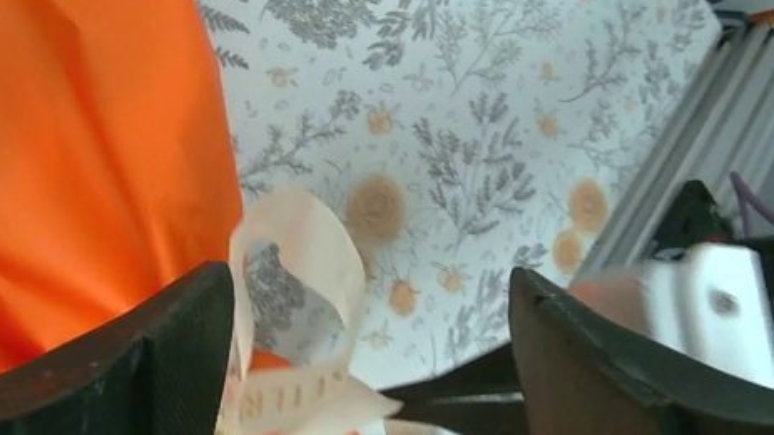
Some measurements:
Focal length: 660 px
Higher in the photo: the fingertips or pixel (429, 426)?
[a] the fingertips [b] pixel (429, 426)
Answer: [a]
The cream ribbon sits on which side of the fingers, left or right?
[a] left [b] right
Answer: [a]
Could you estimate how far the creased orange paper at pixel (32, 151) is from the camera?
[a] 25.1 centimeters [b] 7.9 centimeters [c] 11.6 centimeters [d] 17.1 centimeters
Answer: [a]
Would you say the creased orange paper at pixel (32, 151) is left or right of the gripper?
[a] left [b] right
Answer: [a]
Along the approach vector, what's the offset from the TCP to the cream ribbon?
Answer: 1.7 centimeters
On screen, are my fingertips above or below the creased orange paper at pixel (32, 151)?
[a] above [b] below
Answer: [b]
